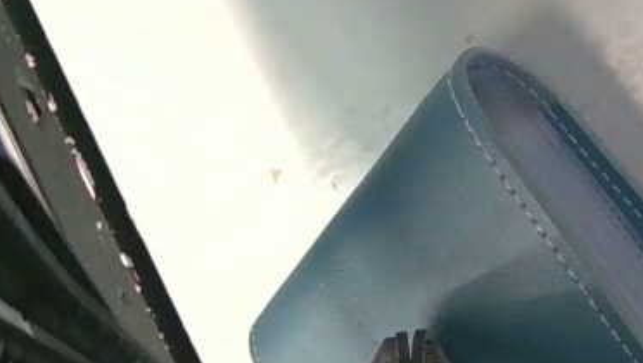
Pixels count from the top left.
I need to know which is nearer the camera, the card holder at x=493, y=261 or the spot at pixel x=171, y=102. the card holder at x=493, y=261
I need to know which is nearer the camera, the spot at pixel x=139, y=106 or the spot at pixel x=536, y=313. the spot at pixel x=536, y=313
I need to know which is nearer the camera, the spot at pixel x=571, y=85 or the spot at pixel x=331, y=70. the spot at pixel x=571, y=85
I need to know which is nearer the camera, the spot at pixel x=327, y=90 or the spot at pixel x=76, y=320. the spot at pixel x=76, y=320
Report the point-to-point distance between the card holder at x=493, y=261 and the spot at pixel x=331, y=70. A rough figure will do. 7 cm
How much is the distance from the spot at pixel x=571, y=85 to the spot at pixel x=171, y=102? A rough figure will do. 14 cm
